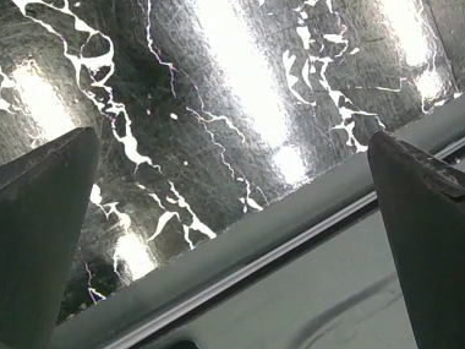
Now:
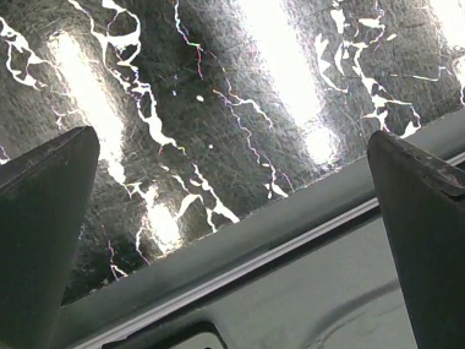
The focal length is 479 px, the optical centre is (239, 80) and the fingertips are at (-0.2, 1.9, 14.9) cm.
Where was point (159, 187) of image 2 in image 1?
[136, 206]
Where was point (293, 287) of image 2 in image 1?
[271, 300]
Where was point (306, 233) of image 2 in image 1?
[282, 245]
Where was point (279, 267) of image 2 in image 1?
[257, 281]
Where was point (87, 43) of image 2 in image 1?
[61, 65]
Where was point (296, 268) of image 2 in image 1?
[274, 281]
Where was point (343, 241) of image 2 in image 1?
[318, 252]
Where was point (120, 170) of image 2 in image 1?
[96, 191]
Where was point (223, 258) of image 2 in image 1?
[201, 276]
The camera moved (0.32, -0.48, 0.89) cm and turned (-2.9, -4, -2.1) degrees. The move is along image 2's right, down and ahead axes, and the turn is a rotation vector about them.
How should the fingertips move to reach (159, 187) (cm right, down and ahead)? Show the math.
In image 1: (136, 206)
Lens distortion: small, but there's too little parallax to triangulate reliably
Depth by eye ≈ 28.4 cm
Right of the camera = (x - centre x) · depth / focal length = (159 - 239) · 28.4 / 479 = -4.7 cm
Down from the camera = (y - centre y) · depth / focal length = (187 - 80) · 28.4 / 479 = 6.3 cm
Offset = (right, down, depth) - fingertips = (-4.7, 6.3, 28.4) - (-0.2, 1.9, 14.9) = (-4.5, 4.4, 13.5) cm
Would closing now pinch that exact spot? no
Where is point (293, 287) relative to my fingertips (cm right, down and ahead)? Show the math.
In image 1: (271, 300)
Lens distortion: small
With the camera's turn undone = (271, 300) rotated by (2.9, 4, 2.1) degrees = (296, 274)
Disparity in y = 274 - 287 = -13 px
Pixels from centre = 274 - 80 = 194 px
Depth = (focal length · move down - pixels from centre · move ahead) / disparity = (479 · (-0.48) - 194 · 0.89) / (-13) = (-229.92 - 172.66) / (-13) = -402.58 / (-13) = 31.0 cm
Right of the camera = (x - centre x) · depth / focal length = (293 - 239) · 31.0 / 479 = 3.5 cm
Down from the camera = (y - centre y) · depth / focal length = (287 - 80) · 31.0 / 479 = 13.4 cm
Offset = (right, down, depth) - fingertips = (3.5, 13.4, 31.0) - (-0.2, 1.9, 14.9) = (3.7, 11.5, 16.1) cm
Would closing now pinch that exact spot? no
